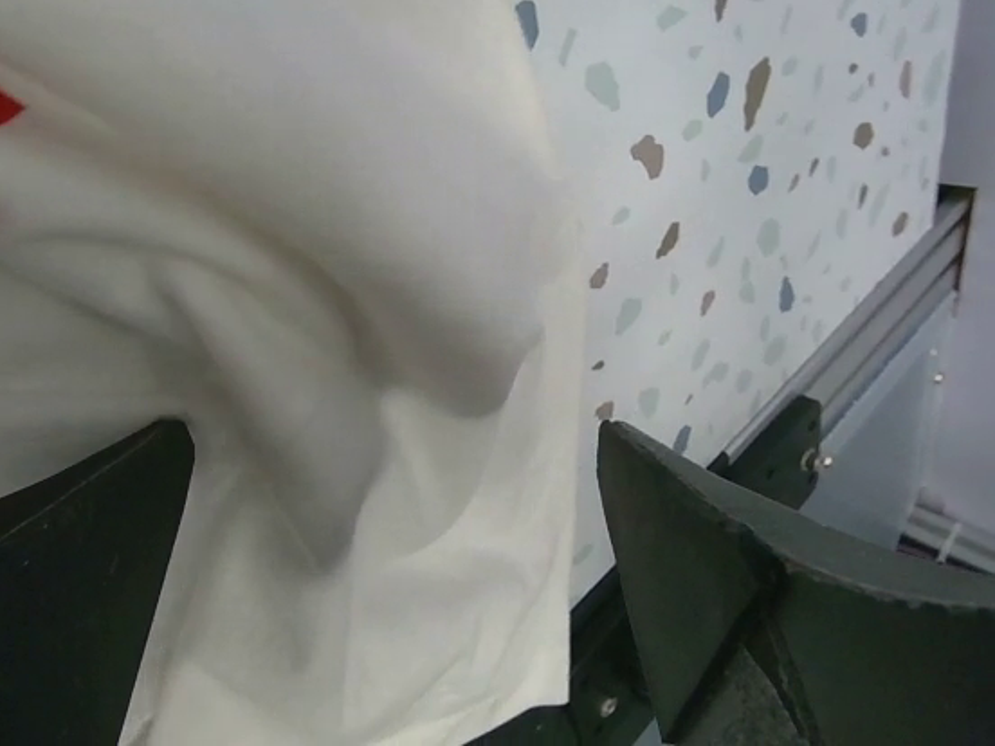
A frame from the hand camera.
Input: How far should you strafe to line up with the white cloth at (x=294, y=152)?
Output: Left by 1.9 cm.
Input: How far forward of the tool tip is the white cloth, along the tool axis?
Output: 3.8 cm.
